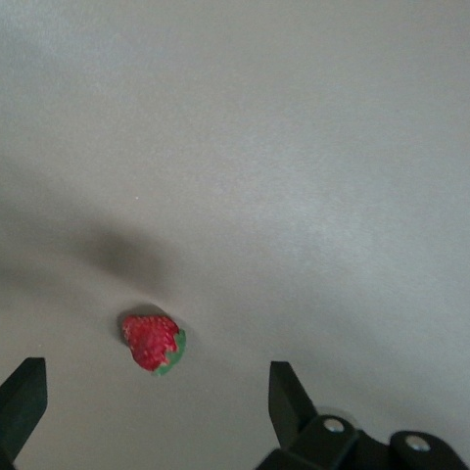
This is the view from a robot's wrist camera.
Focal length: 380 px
To reach the strawberry at x=156, y=340, how far do I go left or right, up or down, forward or back?
Answer: Left 4 millimeters; up 4 millimeters; forward 42 millimeters.
